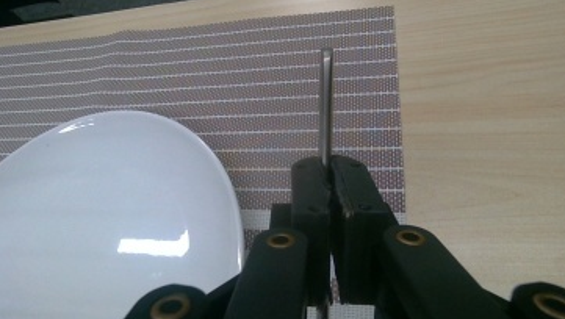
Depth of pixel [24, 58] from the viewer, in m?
about 0.308 metres
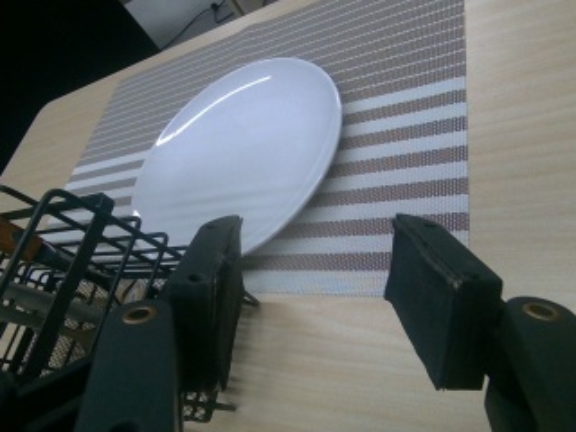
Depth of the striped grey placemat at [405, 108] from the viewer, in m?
about 0.269 metres
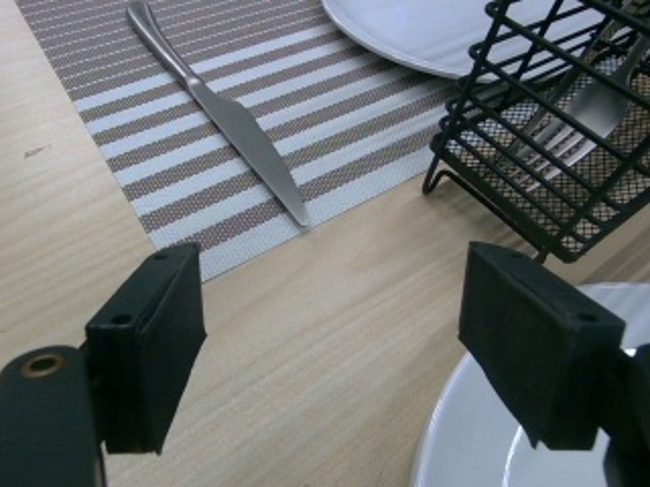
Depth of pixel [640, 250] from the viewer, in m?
about 0.224 metres
